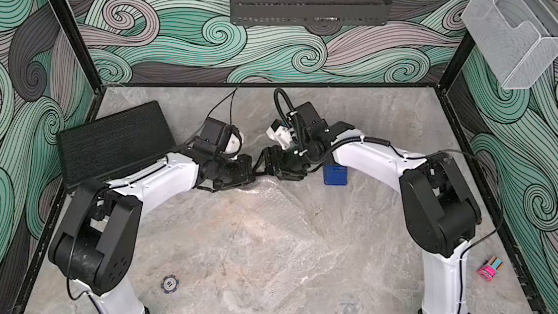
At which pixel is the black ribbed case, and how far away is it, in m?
(89, 153), 0.996 m
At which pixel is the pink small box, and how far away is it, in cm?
(488, 270), 82.1 cm
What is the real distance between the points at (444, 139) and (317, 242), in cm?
52.6
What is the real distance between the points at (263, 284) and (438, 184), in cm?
46.1
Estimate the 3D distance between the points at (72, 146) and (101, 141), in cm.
7.9
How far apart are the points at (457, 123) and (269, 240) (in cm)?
75.2
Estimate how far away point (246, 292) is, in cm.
81.9
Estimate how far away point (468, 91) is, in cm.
115.3
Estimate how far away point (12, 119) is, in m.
0.858
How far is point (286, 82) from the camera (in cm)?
129.0
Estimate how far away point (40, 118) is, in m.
0.964
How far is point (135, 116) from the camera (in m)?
1.078
